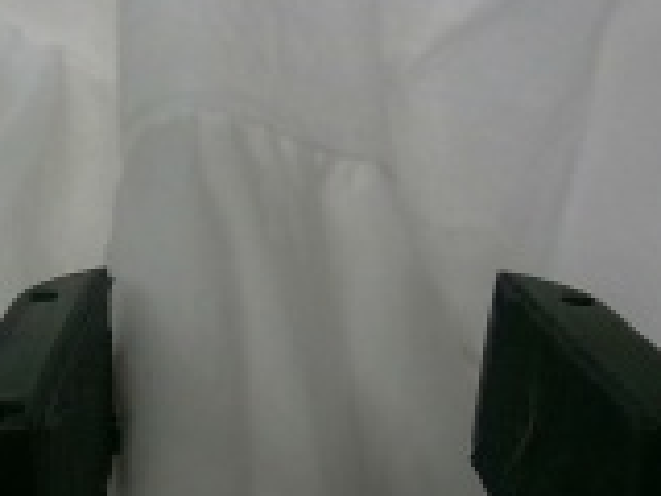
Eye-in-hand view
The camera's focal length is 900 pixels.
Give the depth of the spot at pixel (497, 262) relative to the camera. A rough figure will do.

approx. 7 inches

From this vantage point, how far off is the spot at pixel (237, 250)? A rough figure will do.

approx. 6 inches

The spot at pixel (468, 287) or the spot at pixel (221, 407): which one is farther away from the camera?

the spot at pixel (468, 287)

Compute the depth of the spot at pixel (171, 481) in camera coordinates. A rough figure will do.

approx. 5 inches

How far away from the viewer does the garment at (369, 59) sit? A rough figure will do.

approx. 7 inches

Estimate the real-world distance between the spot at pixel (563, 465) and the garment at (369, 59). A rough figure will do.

approx. 4 inches

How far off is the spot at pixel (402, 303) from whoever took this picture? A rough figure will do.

approx. 6 inches

